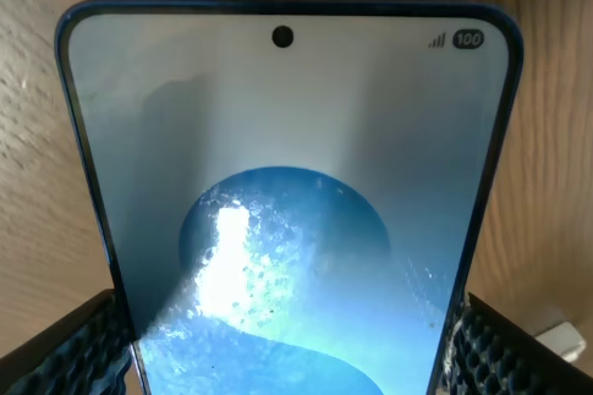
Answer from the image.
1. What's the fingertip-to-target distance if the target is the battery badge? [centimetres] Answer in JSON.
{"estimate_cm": 7.0}
